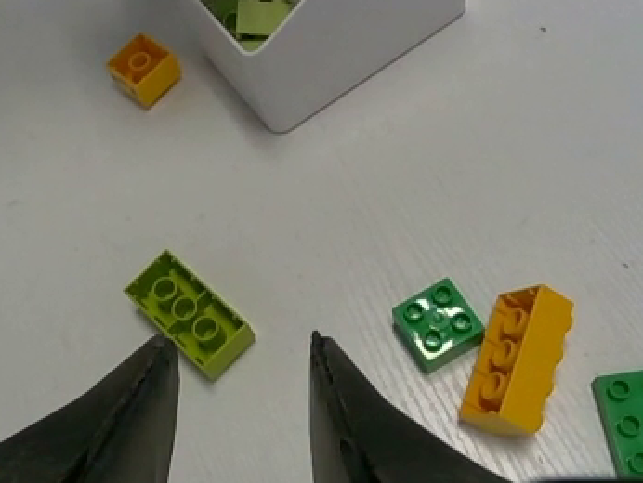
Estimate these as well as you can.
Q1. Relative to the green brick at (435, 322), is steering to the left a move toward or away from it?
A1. away from

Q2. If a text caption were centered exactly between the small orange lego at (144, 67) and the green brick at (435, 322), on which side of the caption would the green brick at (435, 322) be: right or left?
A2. right

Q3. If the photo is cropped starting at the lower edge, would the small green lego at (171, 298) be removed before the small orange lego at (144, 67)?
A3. yes

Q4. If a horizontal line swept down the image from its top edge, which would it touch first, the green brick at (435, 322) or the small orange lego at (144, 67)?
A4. the small orange lego

